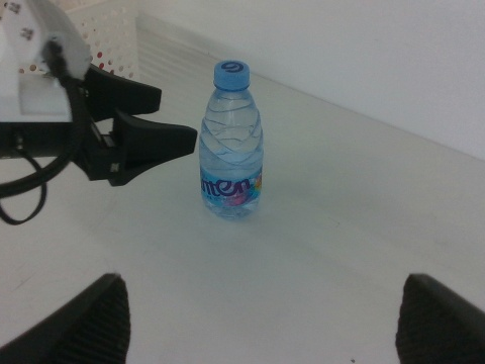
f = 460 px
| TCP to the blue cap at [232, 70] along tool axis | 0.307 meters |
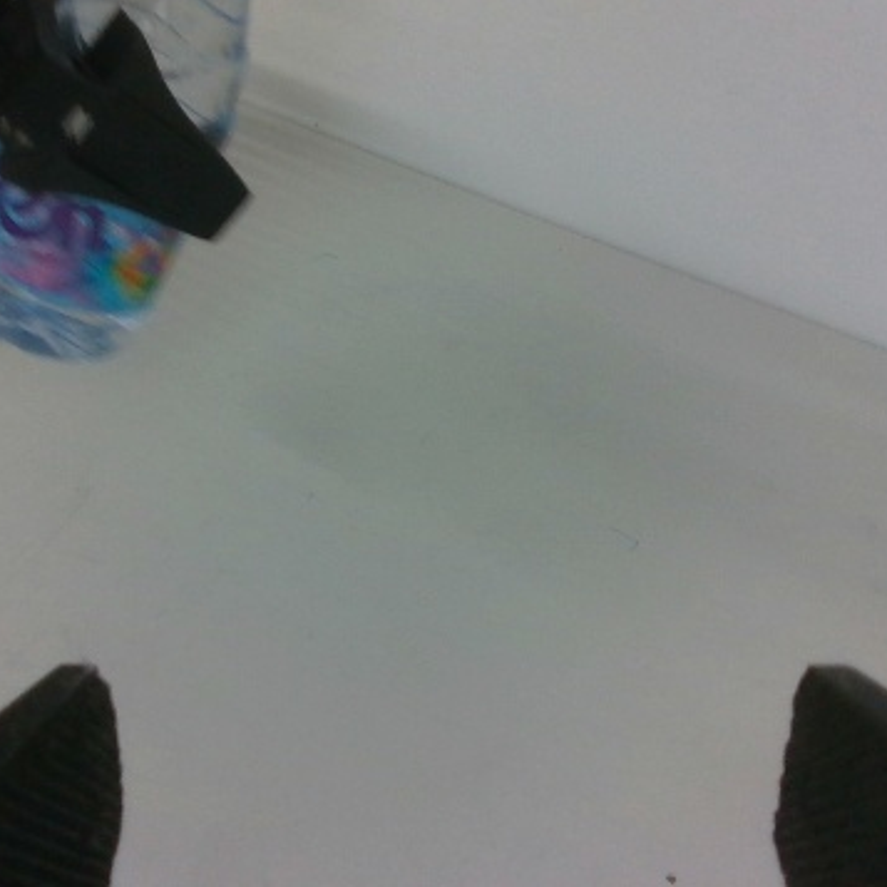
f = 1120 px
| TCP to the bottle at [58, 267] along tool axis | 0.240 meters |
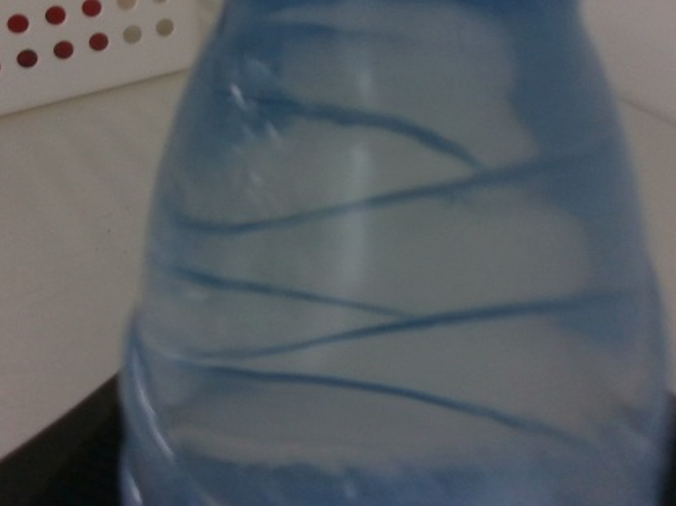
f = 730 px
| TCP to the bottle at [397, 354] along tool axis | 0.090 meters |
